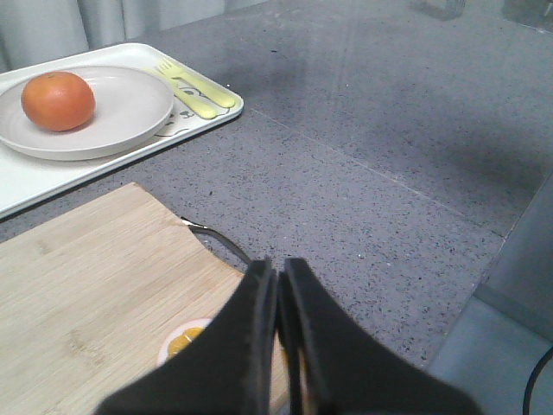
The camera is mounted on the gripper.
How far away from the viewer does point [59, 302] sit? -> 30.2 cm.
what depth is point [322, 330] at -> 8.0 cm.
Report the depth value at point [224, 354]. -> 7.2 cm.
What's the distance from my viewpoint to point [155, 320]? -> 29.6 cm.
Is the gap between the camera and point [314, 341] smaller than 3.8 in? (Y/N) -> Y.
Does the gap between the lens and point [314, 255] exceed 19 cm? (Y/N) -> Y.
